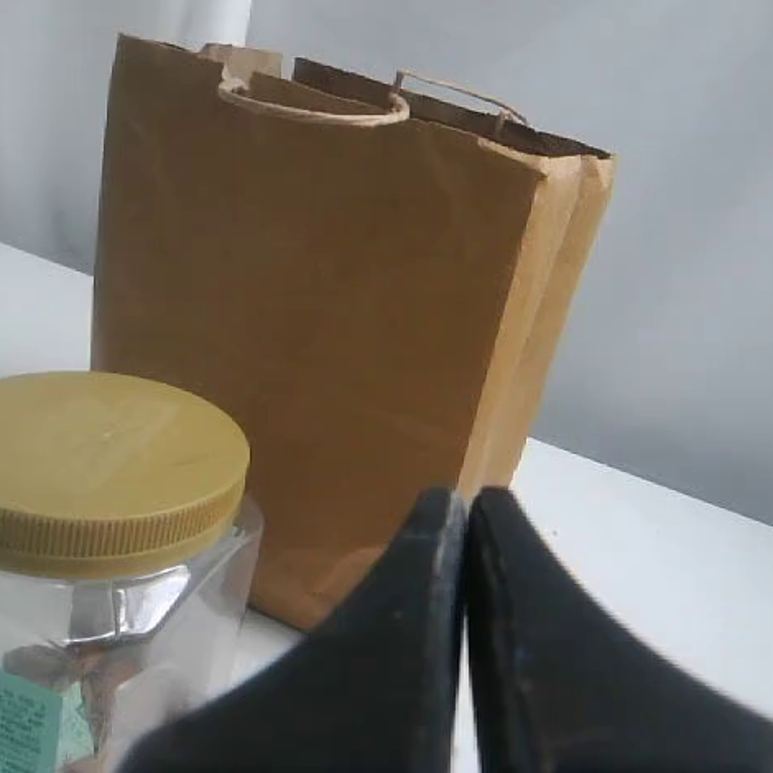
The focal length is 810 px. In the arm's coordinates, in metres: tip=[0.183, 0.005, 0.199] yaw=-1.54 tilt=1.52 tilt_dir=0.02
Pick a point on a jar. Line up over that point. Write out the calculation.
Jar: at (79, 543)
Going straight down, the gripper lands: below the picture
Offset right in the picture ≈ -0.083 m
Offset up in the picture ≈ 0.085 m
Picture right, in the arm's axes = (cos(yaw), sin(yaw)) = (cos(-1.54), sin(-1.54)) = (0.031, -1.000)
Picture up, in the arm's axes = (-sin(yaw), cos(yaw)) = (1.000, 0.031)
Move = offset right × picture right + offset up × picture up = -0.083 × (0.031, -1.000) + 0.085 × (1.000, 0.031) = (0.082, 0.086) m
New position = tip + move = (0.183, 0.005) + (0.082, 0.086) = (0.265, 0.091) m
Length of the move = √(0.082² + 0.086²) = 0.119 m
Lined up already (within 0.02 m)? 0.119 ≥ 0.02, so no
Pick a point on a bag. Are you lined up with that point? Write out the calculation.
Bag: at (324, 311)
Going straight down, the gripper lands: below the picture
Offset right in the picture ≈ -0.044 m
Offset up in the picture ≈ 0.251 m
Picture right, in the arm's axes = (cos(yaw), sin(yaw)) = (cos(-1.54), sin(-1.54)) = (0.031, -1.000)
Picture up, in the arm's axes = (-sin(yaw), cos(yaw)) = (1.000, 0.031)
Move = offset right × picture right + offset up × picture up = -0.044 × (0.031, -1.000) + 0.251 × (1.000, 0.031) = (0.250, 0.052) m
New position = tip + move = (0.183, 0.005) + (0.250, 0.052) = (0.433, 0.057) m
Length of the move = √(0.250² + 0.052²) = 0.255 m
Lined up (within 0.02 m)? 0.255 ≥ 0.02, so no
